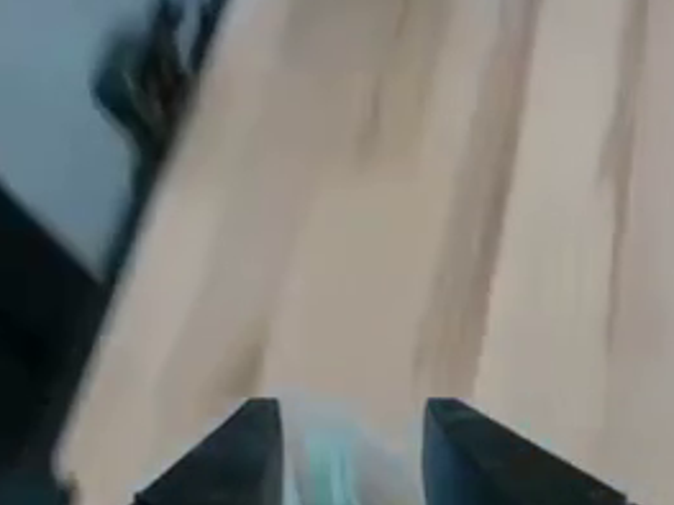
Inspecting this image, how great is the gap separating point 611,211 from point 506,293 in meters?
0.053

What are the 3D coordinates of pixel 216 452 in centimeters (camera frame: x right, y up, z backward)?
(-1.3, -2.1, -8.5)

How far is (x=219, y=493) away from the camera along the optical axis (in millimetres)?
74

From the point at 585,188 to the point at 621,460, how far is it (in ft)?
0.374

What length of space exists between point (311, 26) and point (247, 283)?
0.516 ft

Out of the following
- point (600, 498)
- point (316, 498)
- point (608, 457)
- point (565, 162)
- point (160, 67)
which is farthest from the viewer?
point (160, 67)

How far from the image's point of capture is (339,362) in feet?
1.140

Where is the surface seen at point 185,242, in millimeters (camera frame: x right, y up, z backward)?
(-75, 5, -408)

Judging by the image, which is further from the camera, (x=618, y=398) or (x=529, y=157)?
(x=529, y=157)

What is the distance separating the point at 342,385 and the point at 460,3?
207 mm

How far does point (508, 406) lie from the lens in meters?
0.315

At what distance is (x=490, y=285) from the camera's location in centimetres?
34.3

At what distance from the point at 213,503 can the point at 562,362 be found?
26.3 cm

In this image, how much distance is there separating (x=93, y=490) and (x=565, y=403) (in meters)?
0.201

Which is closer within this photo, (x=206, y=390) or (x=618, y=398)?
(x=618, y=398)

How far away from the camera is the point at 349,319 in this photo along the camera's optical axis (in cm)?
35.6

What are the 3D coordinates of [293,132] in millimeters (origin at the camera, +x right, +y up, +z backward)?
(-23, 60, -422)

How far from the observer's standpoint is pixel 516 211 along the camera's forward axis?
35.6cm

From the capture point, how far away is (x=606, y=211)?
0.343 m

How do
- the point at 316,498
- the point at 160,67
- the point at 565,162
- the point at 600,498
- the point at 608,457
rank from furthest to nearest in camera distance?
the point at 160,67, the point at 565,162, the point at 316,498, the point at 608,457, the point at 600,498

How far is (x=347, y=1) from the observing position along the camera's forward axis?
45.6cm

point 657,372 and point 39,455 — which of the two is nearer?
point 657,372

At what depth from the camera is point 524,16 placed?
40.8cm
